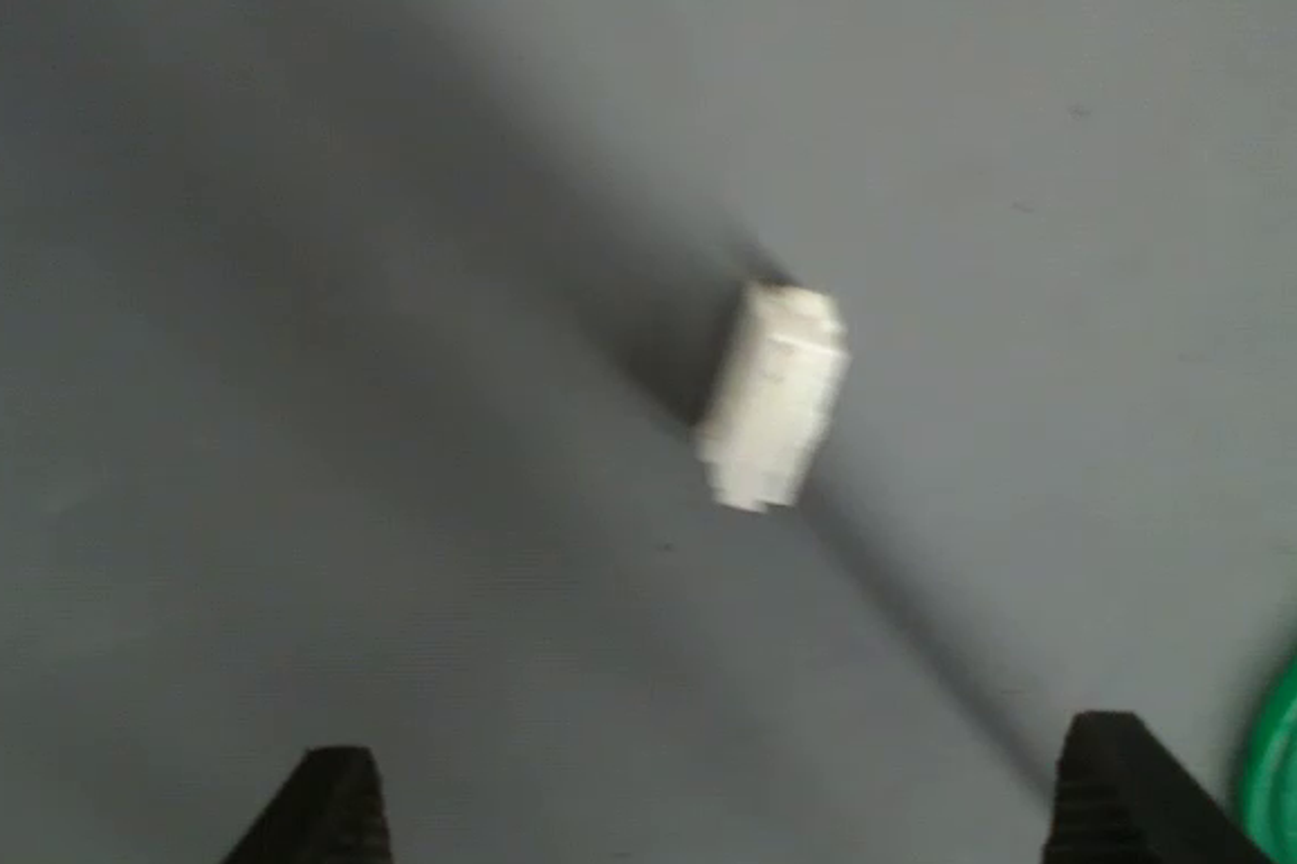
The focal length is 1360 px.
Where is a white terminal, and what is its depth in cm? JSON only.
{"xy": [782, 369], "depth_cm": 17.7}
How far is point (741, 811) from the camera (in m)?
0.15
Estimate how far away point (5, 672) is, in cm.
21.4
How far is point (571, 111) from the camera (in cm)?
18.6
